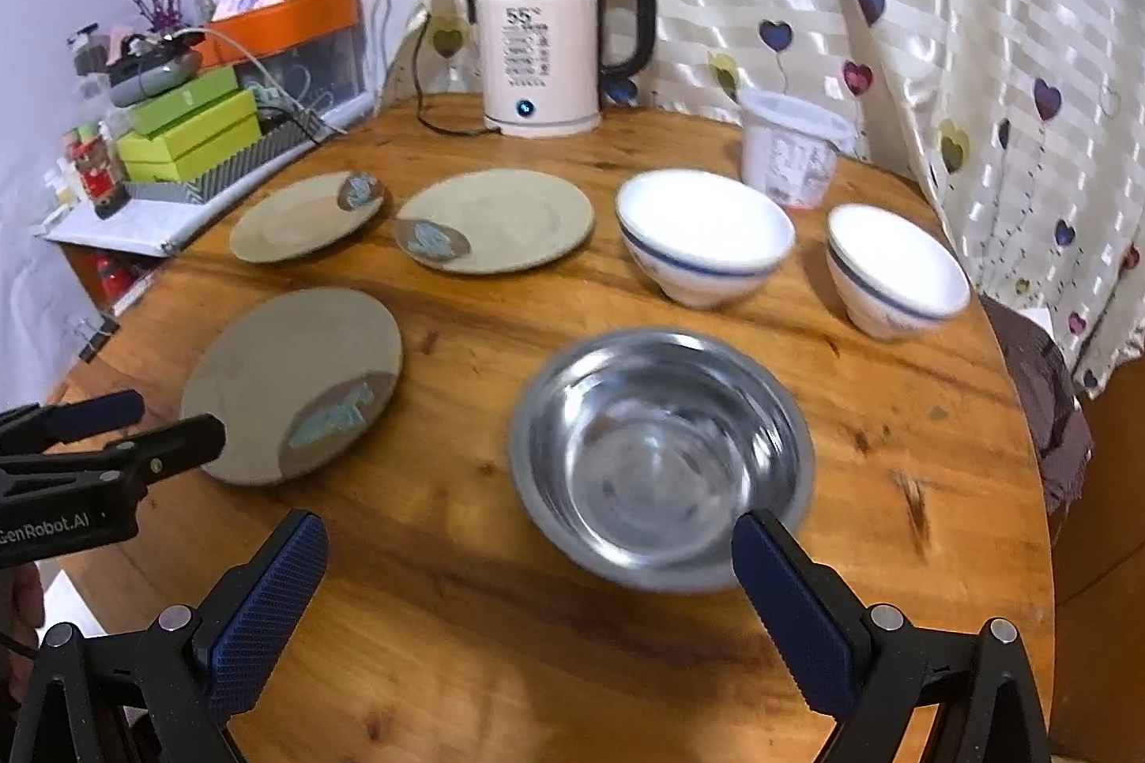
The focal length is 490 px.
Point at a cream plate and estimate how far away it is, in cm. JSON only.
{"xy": [502, 219], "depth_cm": 36.1}
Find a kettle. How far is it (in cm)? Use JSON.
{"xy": [537, 5], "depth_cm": 39.2}
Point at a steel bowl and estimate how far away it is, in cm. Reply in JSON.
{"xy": [643, 437], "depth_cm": 22.9}
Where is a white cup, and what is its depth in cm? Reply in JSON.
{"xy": [792, 140], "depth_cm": 33.6}
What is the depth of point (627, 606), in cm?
18.0
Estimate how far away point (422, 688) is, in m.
0.160
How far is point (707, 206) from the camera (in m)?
0.296
